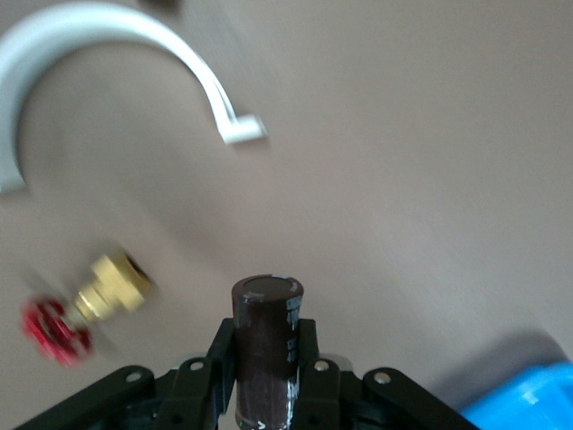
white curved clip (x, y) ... column 103, row 23
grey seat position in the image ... Grey seat not found.
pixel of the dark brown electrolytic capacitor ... column 266, row 346
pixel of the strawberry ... Not in frame.
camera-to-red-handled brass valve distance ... 23.6 centimetres.
